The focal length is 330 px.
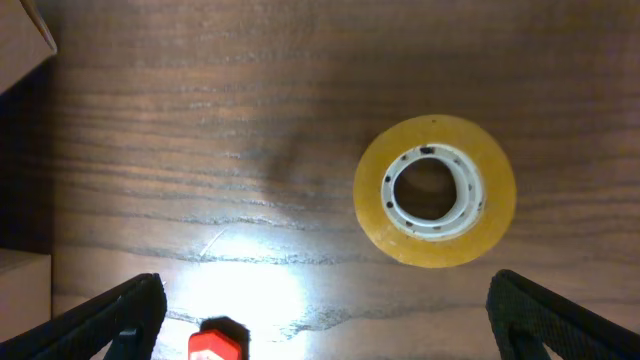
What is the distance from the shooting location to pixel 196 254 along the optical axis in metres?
0.149

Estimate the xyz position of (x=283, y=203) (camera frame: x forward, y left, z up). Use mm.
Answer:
(141, 15, -11)

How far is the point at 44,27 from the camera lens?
0.451 ft

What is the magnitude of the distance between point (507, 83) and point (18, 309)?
22.8 cm

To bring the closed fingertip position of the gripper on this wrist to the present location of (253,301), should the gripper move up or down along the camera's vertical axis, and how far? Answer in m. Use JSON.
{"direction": "down", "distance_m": 0.021}

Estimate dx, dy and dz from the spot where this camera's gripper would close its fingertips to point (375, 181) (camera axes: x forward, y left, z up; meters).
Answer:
(0.024, -0.021, 0.034)

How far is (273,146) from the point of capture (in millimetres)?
139

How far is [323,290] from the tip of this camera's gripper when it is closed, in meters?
0.051

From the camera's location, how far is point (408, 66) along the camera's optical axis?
0.423 feet

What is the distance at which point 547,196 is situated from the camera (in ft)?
0.419

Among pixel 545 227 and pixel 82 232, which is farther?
pixel 82 232

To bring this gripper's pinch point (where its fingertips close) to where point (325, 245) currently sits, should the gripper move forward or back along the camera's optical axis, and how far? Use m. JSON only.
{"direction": "forward", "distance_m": 0.046}

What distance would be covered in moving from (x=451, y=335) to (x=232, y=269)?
10.0 centimetres

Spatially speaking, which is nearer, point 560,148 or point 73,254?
point 560,148

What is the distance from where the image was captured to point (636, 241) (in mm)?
126

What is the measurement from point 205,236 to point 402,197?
8.9cm

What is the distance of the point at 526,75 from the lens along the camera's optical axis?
12.4cm

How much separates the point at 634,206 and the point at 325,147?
0.122 m

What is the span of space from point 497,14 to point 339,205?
96mm

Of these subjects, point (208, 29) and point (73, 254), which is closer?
point (208, 29)

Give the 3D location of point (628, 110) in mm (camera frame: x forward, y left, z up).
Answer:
(121, -117, 26)

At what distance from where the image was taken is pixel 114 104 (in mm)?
146

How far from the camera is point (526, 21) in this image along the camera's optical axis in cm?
12.2

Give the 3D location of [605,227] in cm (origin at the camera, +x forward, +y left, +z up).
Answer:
(12.6, -11.4, -1.9)

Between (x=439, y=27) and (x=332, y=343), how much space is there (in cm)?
14.1
